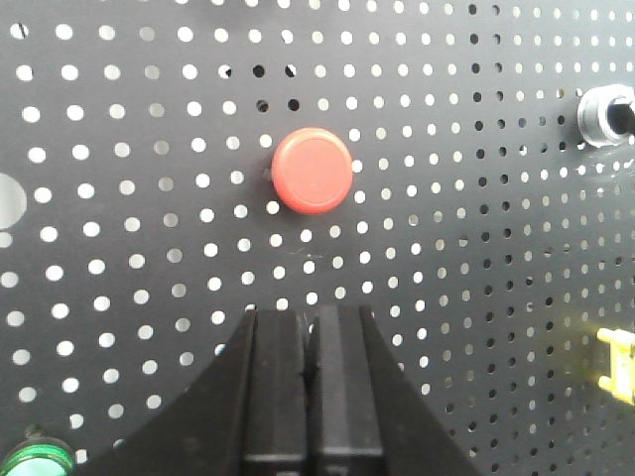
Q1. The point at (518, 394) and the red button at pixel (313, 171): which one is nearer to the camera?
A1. The red button at pixel (313, 171)

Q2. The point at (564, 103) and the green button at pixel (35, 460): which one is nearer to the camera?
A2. The green button at pixel (35, 460)

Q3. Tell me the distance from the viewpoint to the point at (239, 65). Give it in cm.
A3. 22.8 centimeters

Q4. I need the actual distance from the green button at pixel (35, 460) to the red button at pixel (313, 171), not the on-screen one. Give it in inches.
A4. 6.6 inches

